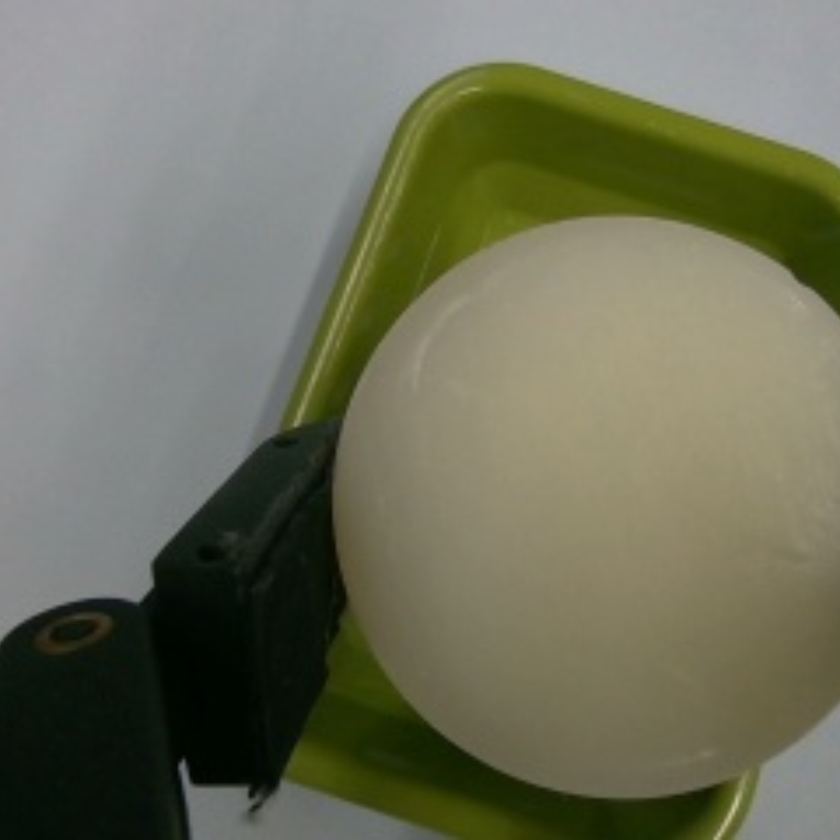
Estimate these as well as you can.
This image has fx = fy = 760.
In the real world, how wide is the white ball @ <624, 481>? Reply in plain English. 6.1 centimetres, roughly.
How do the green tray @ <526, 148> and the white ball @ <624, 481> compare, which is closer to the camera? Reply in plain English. Should be the white ball.
